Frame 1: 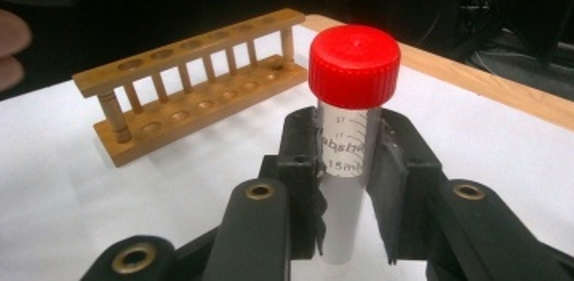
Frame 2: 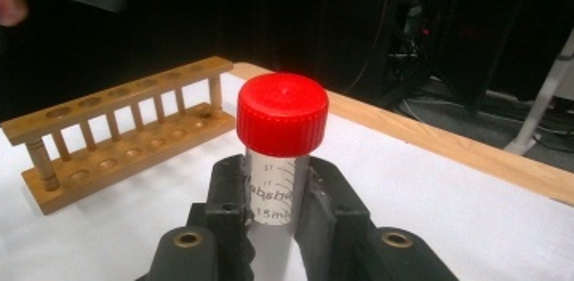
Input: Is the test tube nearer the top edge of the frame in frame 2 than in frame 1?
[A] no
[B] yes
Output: A
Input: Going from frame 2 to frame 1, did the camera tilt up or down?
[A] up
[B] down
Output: B
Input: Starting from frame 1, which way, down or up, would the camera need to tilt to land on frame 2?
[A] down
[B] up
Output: B
